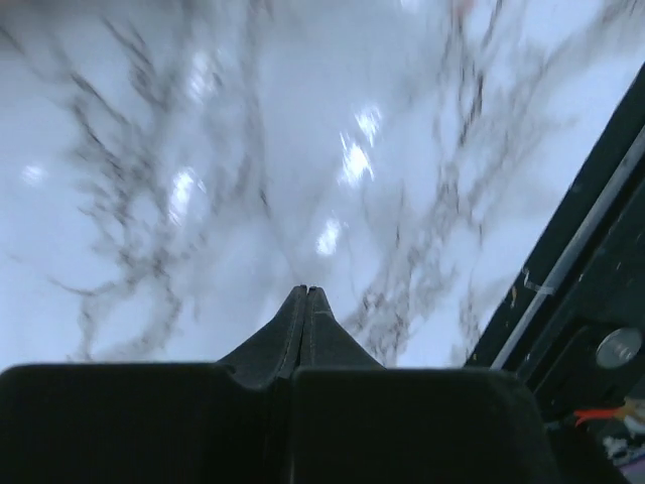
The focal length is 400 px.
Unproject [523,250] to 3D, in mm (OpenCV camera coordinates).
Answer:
(106, 2, 210)

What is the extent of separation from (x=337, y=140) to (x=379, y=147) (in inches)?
0.77

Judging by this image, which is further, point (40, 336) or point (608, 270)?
point (608, 270)

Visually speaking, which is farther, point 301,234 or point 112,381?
point 301,234

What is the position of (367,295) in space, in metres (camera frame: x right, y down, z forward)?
(0.022, 0.026, 0.208)

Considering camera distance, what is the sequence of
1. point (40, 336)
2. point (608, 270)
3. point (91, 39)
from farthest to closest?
point (608, 270)
point (40, 336)
point (91, 39)

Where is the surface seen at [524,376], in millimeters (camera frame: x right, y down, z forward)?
(131, 85, 257)

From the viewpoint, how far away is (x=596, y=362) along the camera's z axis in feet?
0.831

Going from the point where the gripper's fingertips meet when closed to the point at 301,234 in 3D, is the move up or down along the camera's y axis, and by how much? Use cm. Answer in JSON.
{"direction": "up", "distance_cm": 2.5}

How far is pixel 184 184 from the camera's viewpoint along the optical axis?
170 mm

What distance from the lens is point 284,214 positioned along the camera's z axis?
0.183 m

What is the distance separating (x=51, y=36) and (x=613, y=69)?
230 mm

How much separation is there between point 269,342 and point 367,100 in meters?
0.116

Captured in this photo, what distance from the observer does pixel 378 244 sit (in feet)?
0.644

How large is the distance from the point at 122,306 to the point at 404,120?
15.9 cm

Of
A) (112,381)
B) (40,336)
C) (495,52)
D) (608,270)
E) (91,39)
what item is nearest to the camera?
(112,381)

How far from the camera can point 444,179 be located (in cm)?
18.6

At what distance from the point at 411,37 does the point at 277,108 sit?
6.1 centimetres

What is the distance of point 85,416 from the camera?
0.031 meters

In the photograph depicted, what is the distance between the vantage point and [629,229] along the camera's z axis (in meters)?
0.216

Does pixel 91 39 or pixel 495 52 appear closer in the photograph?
pixel 91 39

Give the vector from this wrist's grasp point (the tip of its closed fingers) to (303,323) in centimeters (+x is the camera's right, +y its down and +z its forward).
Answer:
(0.1, 0.2, -4.3)

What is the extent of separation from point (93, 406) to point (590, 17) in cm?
21.6

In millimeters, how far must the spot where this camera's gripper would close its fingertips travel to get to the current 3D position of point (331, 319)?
40

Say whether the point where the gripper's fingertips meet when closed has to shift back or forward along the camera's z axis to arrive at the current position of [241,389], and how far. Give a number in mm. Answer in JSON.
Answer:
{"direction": "back", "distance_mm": 108}

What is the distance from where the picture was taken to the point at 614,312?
0.238 metres

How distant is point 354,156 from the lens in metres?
0.176
